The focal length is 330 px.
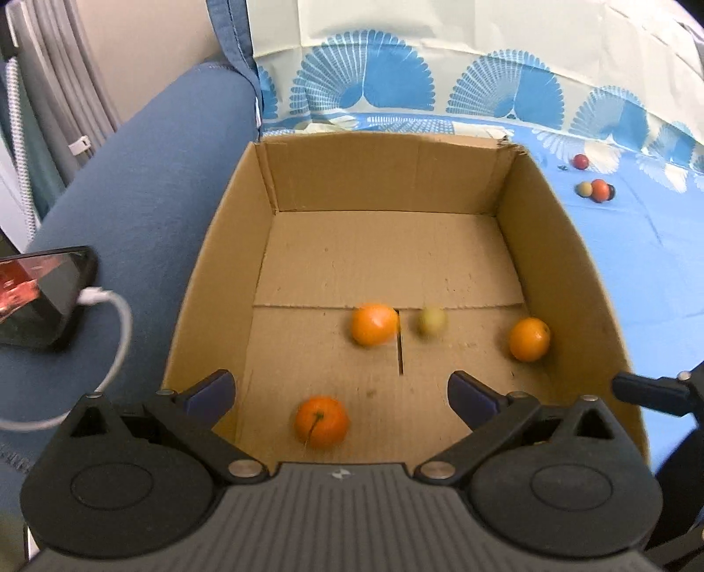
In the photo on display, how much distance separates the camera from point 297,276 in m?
0.33

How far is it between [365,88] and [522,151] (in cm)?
35.2

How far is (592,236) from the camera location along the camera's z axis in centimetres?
37.4

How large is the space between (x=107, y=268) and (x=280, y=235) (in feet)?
0.66

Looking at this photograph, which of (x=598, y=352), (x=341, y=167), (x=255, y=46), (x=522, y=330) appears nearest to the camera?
(x=598, y=352)

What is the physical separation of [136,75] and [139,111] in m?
0.45

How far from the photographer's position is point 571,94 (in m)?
0.47

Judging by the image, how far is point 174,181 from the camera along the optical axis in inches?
10.71

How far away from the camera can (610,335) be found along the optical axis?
167 millimetres

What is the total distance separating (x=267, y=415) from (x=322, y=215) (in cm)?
22.9

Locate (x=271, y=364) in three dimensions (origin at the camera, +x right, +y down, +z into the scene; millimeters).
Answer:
(-63, 61, 276)

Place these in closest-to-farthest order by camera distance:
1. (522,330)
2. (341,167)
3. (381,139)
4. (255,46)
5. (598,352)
1. (598,352)
2. (522,330)
3. (381,139)
4. (341,167)
5. (255,46)

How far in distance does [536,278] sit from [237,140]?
405 millimetres

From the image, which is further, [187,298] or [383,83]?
[383,83]

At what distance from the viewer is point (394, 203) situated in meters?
0.36

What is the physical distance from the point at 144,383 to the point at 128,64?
0.88 m

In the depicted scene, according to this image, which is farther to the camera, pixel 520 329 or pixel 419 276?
pixel 419 276

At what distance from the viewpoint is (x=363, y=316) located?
0.901 feet

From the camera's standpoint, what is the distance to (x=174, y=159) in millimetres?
286

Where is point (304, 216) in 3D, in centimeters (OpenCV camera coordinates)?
(-4.6, -9.1, 37.3)

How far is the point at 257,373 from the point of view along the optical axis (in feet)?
0.89

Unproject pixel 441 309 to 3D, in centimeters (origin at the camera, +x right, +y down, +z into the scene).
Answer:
(9.0, 1.4, 29.2)

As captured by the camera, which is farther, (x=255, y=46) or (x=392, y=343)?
(x=255, y=46)
